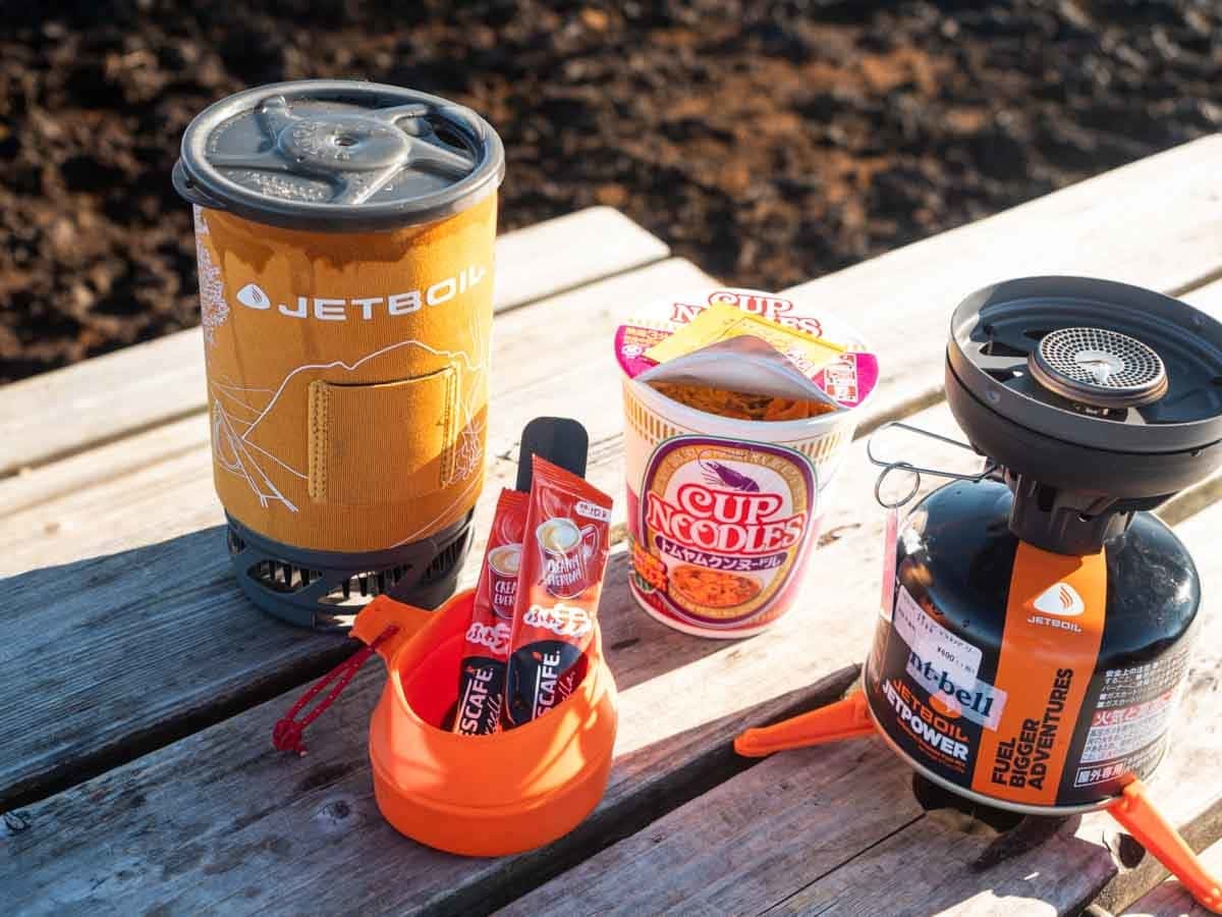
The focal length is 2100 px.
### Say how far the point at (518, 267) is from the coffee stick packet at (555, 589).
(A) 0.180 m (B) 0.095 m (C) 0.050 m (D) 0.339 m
(D) 0.339 m

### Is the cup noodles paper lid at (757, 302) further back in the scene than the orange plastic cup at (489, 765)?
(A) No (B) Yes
(B) Yes

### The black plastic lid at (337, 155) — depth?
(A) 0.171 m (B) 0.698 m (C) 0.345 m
(B) 0.698 m

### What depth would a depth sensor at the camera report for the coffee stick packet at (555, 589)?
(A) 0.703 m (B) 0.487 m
(A) 0.703 m

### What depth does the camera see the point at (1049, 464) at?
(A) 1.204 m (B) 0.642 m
(B) 0.642 m

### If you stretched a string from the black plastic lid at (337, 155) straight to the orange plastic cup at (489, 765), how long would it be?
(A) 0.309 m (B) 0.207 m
(B) 0.207 m

